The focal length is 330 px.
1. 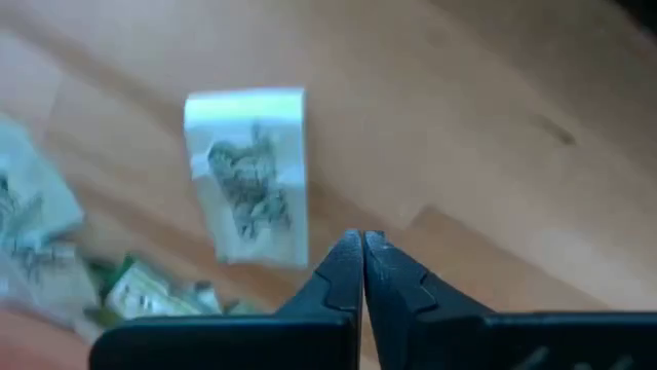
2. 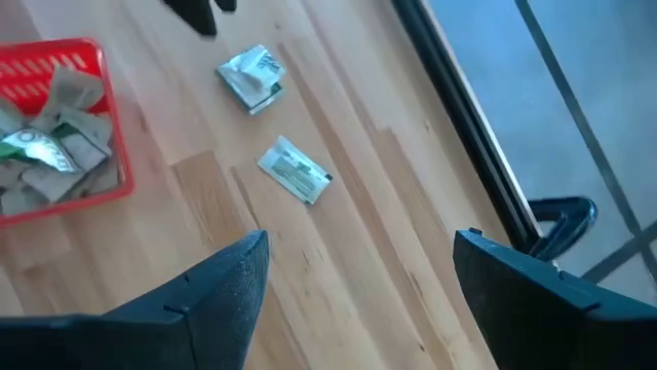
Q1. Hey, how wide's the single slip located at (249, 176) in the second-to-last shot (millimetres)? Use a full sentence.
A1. To fit around the single slip located at (249, 176) in the second-to-last shot, the fingers should spread 38 mm.

